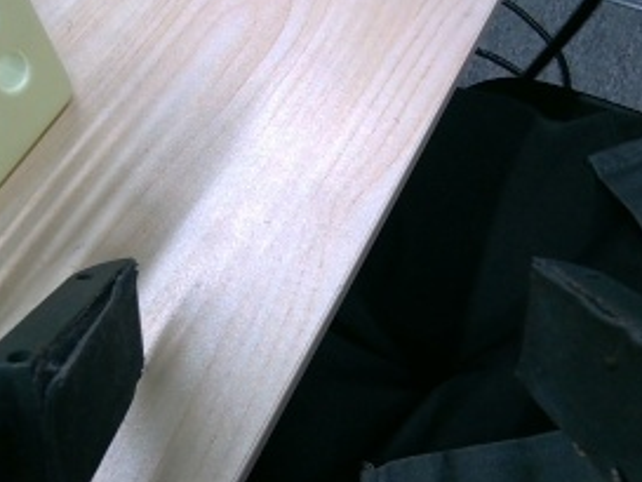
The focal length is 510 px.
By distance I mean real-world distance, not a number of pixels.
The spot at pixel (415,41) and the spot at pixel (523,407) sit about 0.135 meters from each other.
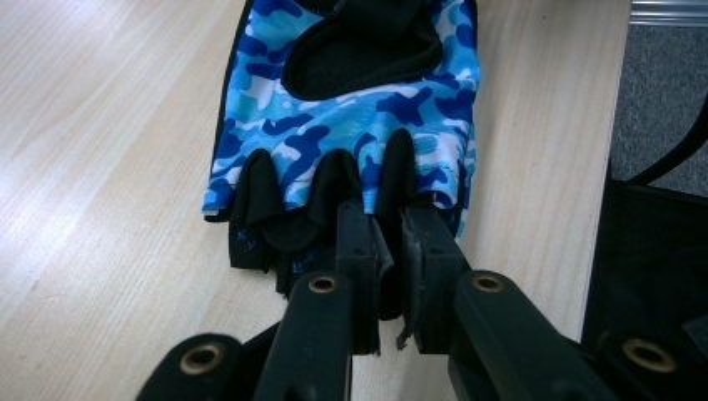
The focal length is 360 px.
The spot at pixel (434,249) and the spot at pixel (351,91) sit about 0.048 meters from each other.
